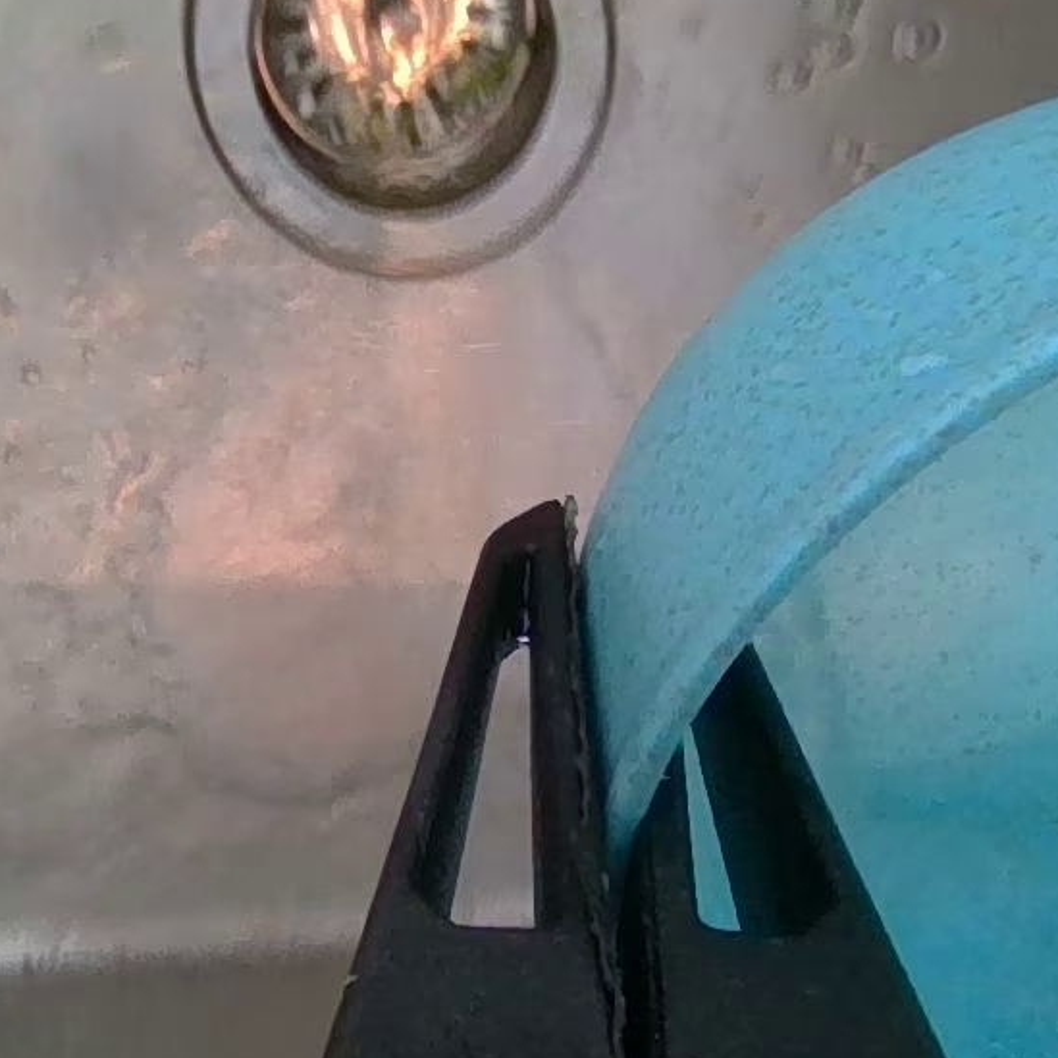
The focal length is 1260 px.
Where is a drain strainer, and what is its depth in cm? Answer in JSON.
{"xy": [399, 14], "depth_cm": 35.5}
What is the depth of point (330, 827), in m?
0.406
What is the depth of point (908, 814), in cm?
15.8
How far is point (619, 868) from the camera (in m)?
0.091
